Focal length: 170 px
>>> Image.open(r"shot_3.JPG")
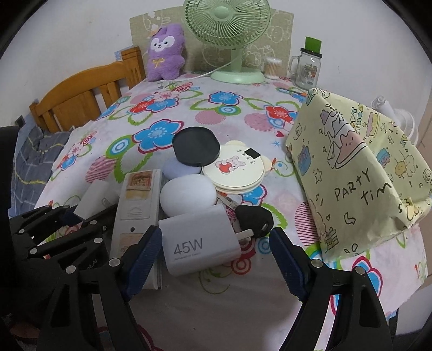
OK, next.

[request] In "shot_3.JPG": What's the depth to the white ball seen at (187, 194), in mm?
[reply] 154 mm
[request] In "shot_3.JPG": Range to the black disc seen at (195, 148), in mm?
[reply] 197 mm
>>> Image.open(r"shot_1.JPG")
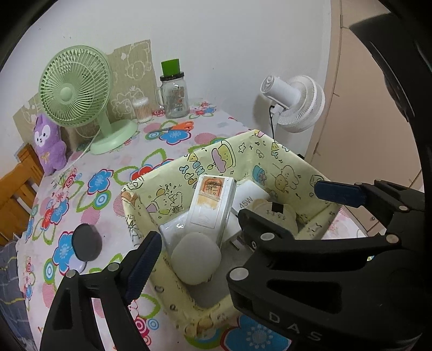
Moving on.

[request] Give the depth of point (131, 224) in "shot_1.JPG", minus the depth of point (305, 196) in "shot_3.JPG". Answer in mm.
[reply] -41 mm
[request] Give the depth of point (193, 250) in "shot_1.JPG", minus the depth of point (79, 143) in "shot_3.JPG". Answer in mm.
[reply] -102 mm
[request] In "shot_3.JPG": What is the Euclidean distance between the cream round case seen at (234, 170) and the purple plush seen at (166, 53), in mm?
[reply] 483 mm
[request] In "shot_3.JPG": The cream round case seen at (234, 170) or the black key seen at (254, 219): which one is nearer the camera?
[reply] the black key
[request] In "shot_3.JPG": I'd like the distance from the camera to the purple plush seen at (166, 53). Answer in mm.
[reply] 391 mm
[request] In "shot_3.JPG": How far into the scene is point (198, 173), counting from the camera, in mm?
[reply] 184 mm
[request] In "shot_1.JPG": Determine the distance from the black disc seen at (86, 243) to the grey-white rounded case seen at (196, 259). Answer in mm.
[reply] 197 mm
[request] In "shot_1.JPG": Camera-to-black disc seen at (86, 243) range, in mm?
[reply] 194 mm
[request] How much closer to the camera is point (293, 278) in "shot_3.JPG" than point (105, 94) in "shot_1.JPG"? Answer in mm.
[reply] 203 mm
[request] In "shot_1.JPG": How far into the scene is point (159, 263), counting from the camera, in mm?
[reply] 125 mm
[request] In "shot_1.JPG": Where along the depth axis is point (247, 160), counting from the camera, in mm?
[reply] 242 mm
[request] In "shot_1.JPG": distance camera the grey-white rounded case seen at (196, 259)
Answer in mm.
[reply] 147 mm
